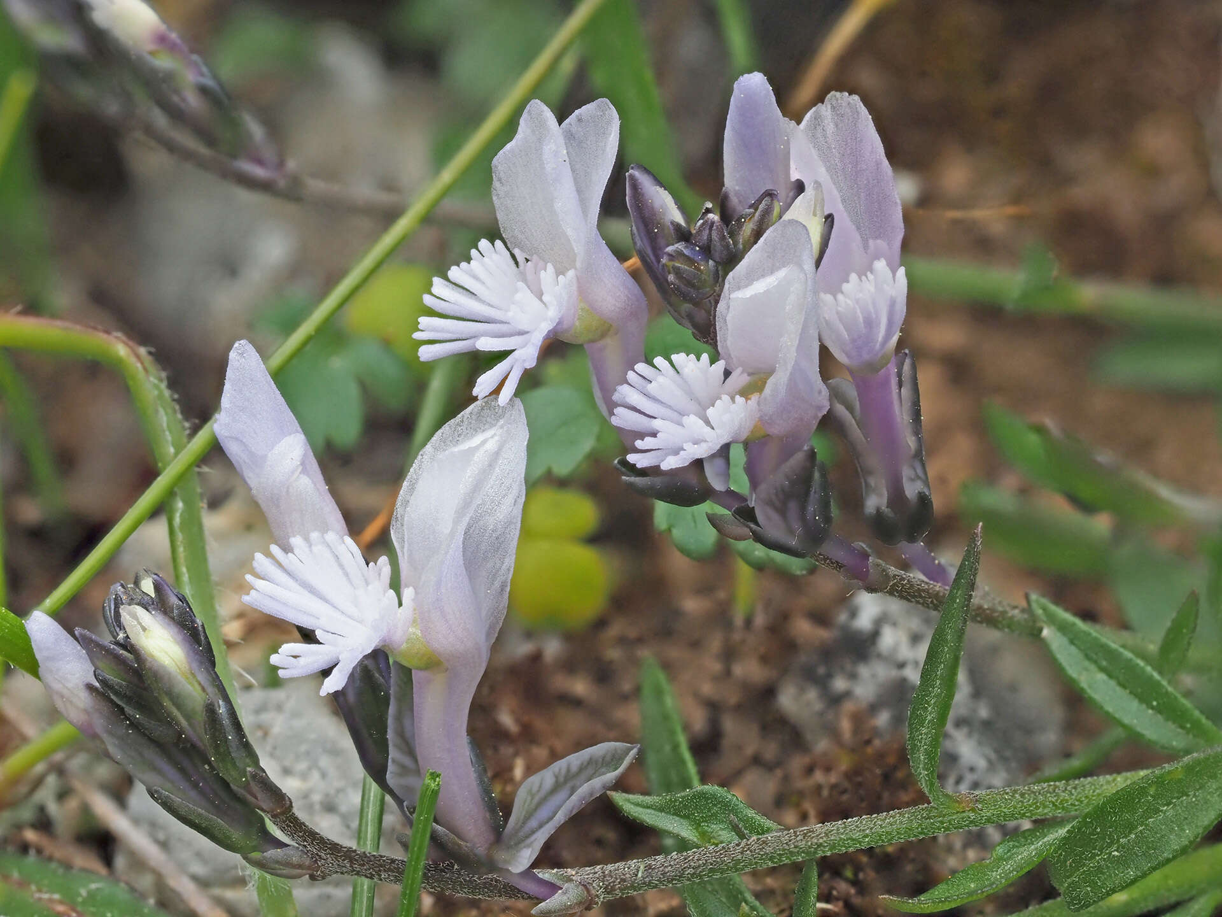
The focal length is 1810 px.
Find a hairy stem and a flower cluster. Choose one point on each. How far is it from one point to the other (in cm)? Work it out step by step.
Hairy stem: at (725, 856), depth ≈ 10.1 cm
Flower cluster: at (729, 301), depth ≈ 9.1 cm
Offset across the image ≈ 3.0 cm
Depth offset = 10.1 - 9.1 = 1.0 cm
Total distance = sqrt(offset across the image^2 + depth offset^2) = sqrt(3.0^2 + 1.0^2) = 3.2 cm
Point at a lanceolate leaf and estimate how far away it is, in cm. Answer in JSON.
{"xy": [940, 677], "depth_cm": 9.9}
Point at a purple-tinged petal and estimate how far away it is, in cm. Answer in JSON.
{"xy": [464, 528], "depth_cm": 9.3}
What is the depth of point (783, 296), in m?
0.090
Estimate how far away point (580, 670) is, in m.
0.144
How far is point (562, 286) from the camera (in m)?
0.096
